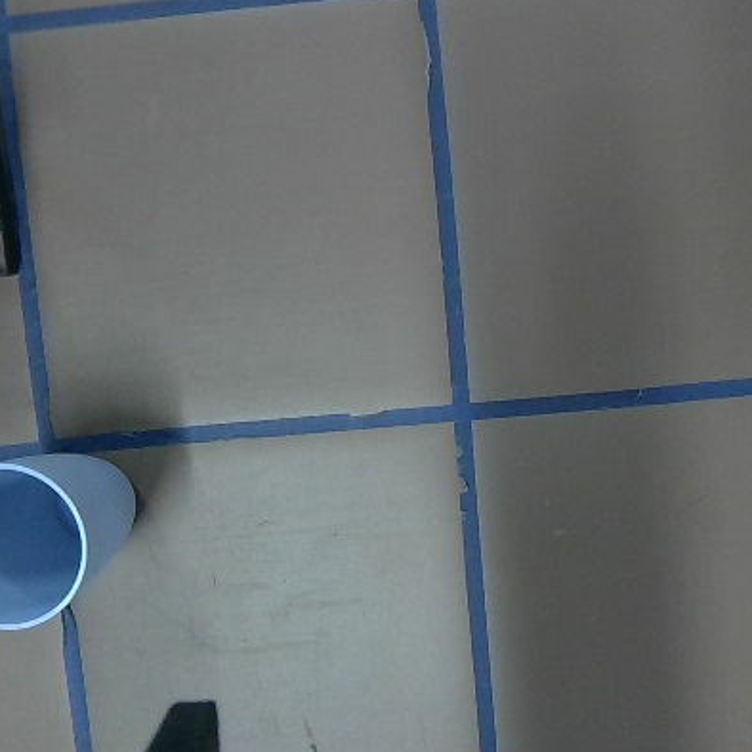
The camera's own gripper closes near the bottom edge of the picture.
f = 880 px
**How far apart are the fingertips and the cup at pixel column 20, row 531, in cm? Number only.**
40.5

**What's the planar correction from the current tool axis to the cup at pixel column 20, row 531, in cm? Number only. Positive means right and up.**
[-23.2, -4.7]

